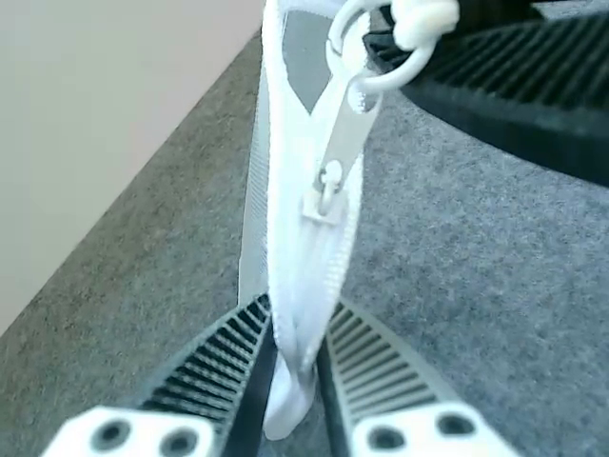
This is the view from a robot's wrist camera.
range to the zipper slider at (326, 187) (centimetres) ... 11.0
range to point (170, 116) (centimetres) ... 45.5
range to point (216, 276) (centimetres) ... 33.8
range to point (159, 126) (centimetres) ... 45.0
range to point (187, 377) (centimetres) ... 9.9
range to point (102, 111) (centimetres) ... 40.9
